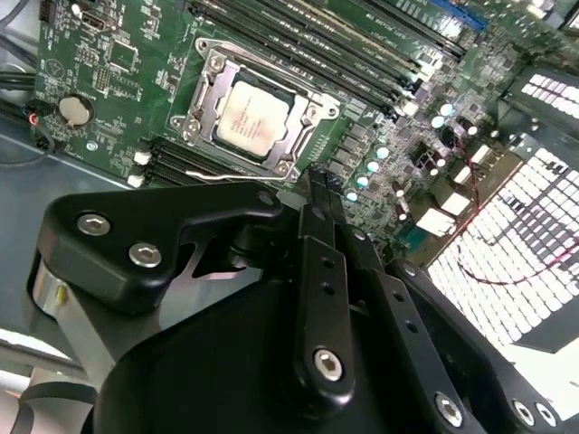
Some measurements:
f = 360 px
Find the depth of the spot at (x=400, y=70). Estimated at 22.6 centimetres.
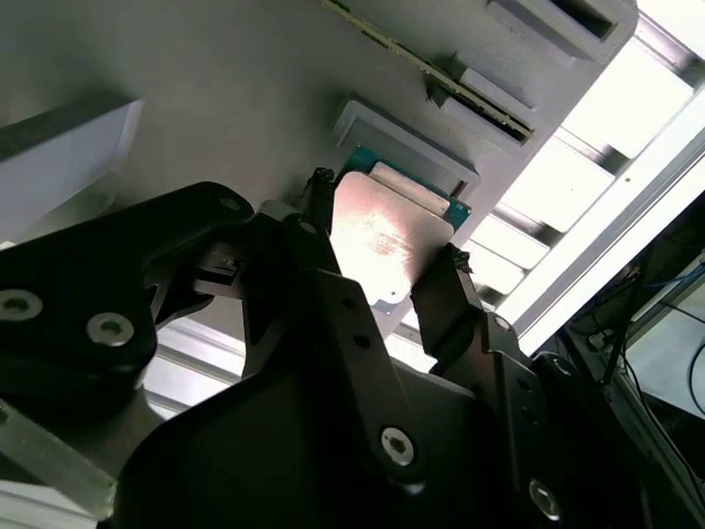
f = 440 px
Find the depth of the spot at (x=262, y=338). Estimated at 9.9 centimetres.
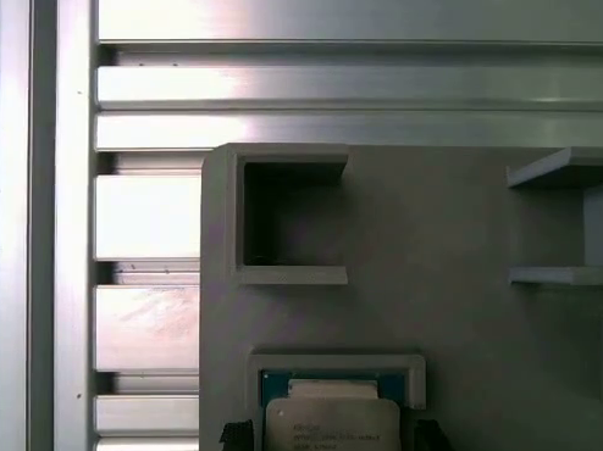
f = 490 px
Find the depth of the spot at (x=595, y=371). Estimated at 16.7 centimetres.
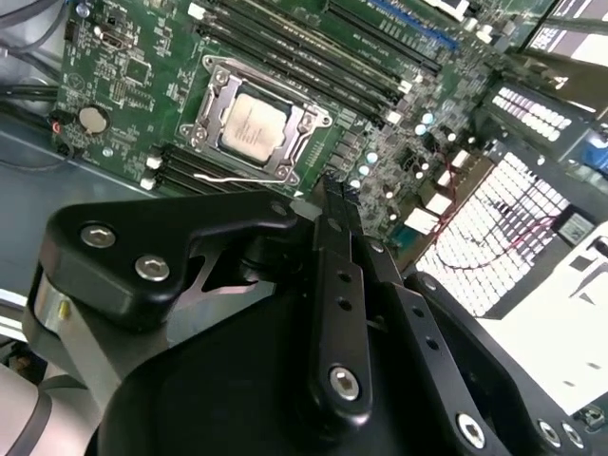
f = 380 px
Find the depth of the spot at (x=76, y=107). Estimated at 28.7 centimetres.
